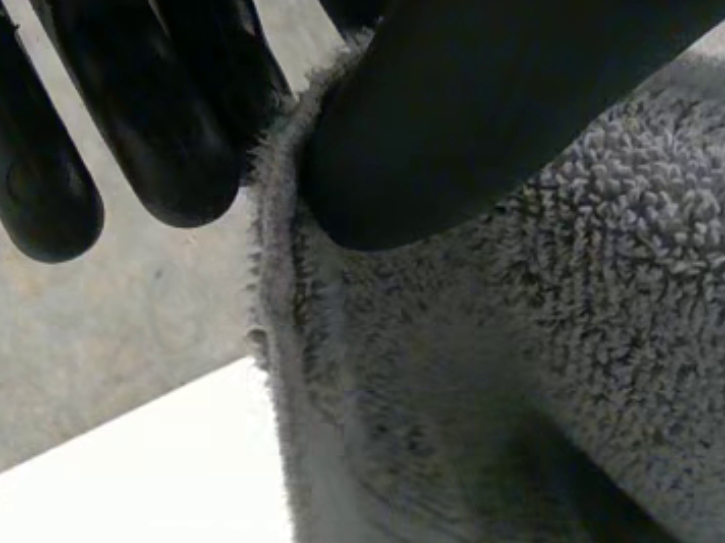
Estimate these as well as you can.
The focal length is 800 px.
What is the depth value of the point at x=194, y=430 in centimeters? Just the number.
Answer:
60.7
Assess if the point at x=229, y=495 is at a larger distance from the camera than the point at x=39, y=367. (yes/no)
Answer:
no
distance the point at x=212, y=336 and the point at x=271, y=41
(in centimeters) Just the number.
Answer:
25.9
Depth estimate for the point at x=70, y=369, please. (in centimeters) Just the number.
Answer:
65.5
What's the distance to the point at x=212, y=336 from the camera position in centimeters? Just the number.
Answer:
69.3
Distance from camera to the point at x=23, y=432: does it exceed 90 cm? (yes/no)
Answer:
no
